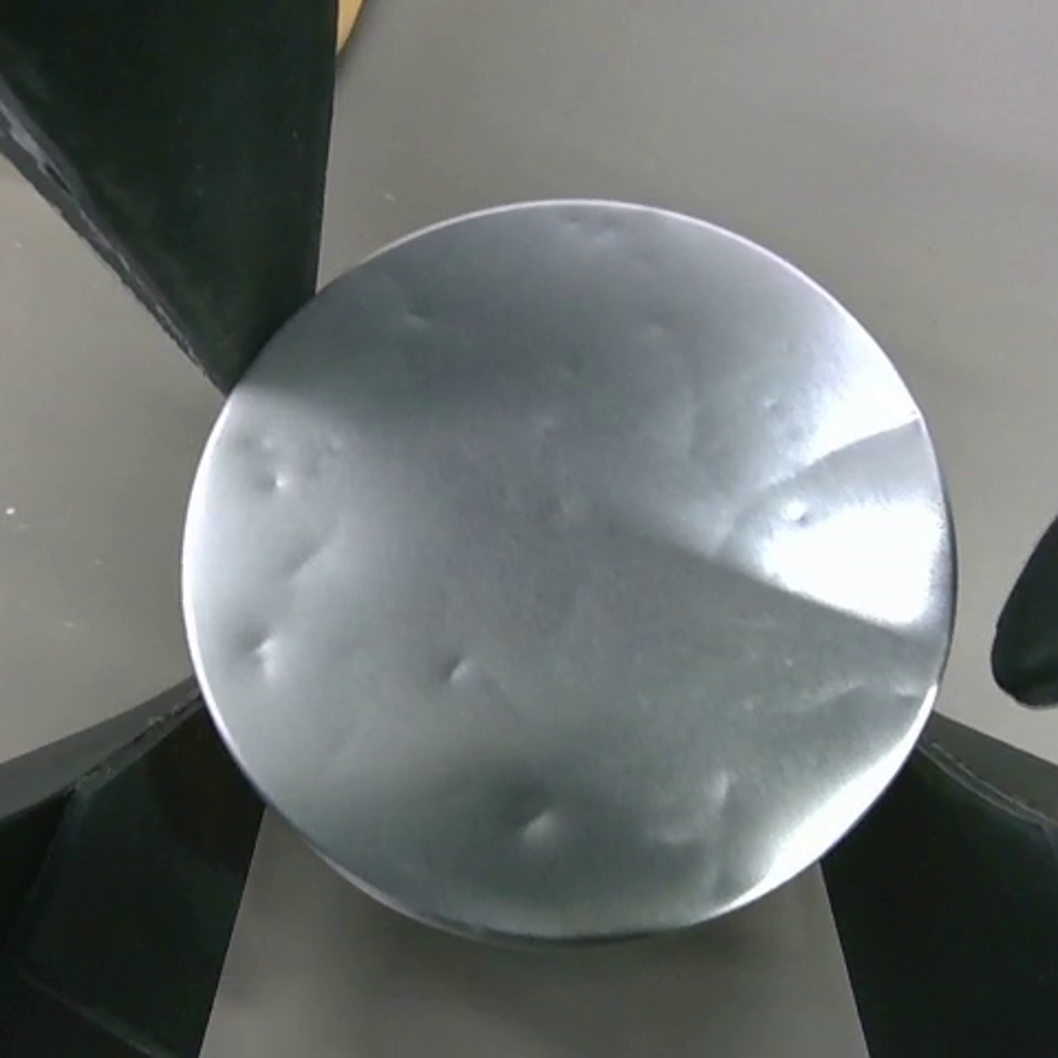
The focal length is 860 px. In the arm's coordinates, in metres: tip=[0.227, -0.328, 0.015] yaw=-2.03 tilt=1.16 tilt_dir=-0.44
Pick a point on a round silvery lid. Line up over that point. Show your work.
Round silvery lid: pixel (567, 574)
Spot straight below the gripper: (539, 641)
Error right in the picture: about 0.004 m
Error up in the picture: about -0.004 m
Picture right, in the arm's axes = (cos(yaw), sin(yaw)) = (cos(-2.03), sin(-2.03)) = (-0.443, -0.896)
Picture up, in the arm's axes = (-sin(yaw), cos(yaw)) = (0.896, -0.443)
Move = error right * picture right + error up * picture up = 0.004 * (-0.443, -0.896) + (-0.004) * (0.896, -0.443) = (-0.005, -0.002) m
Goal = tip + move = (0.227, -0.328) + (-0.005, -0.002) = (0.222, -0.330) m
Distance to move = sqrt((-0.005)^2 + (-0.002)^2) = 0.005 m
Already lined up (within 0.02 m)? 0.005 < 0.02, so yes
